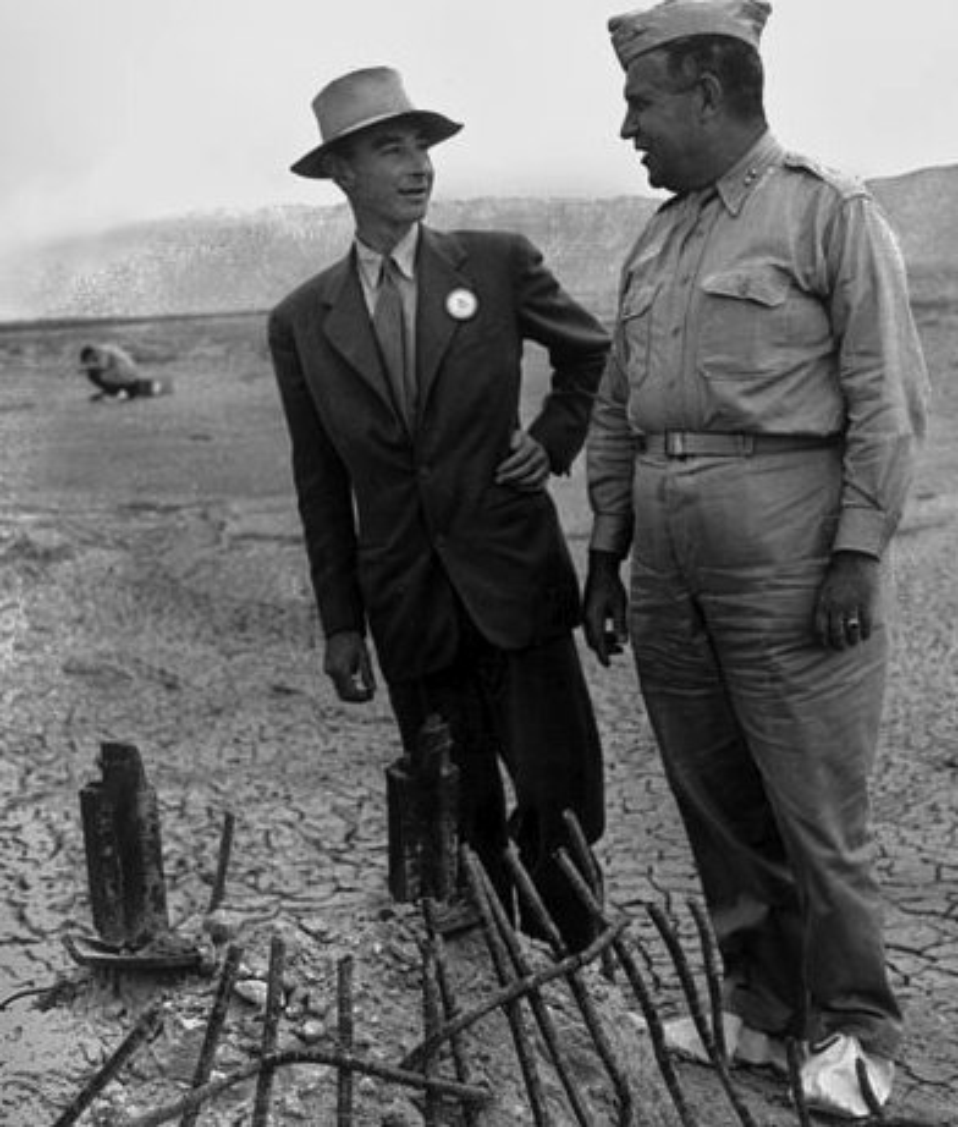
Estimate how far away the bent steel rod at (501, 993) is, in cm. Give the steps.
Opposite edges: (400, 1063), (623, 930)
True span ≈ 38.2 cm
Span in pixels = √((623 − 400)² + (1063 − 930)²) = 260 px
Focal length ≈ 1640 px
Distance = focal length × true span ÷ span in pixels = 1640 × 38.2 ÷ 260 = 241.0 cm
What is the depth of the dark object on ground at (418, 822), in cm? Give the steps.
Opposite edges: (432, 718), (434, 899)
True span ≈ 36.4 cm
Span in pixels = √((434 − 432)² + (899 − 718)²) = 181 px
Distance = focal length × true span ÷ span in pixels = 1640 × 36.4 ÷ 181 = 329.8 cm
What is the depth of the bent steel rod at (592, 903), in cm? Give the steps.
Opposite edges: (566, 810), (614, 979)
True span ≈ 31.3 cm
Span in pixels = √((614 − 566)² + (979 − 810)²) = 176 px
Distance = focal length × true span ÷ span in pixels = 1640 × 31.3 ÷ 176 = 291.7 cm
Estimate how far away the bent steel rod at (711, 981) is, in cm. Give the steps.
Opposite edges: (698, 903), (725, 1061)
True span ≈ 25.3 cm
Span in pixels = √((725 − 698)² + (1061 − 903)²) = 160 px
Distance = focal length × true span ÷ span in pixels = 1640 × 25.3 ÷ 160 = 259.3 cm
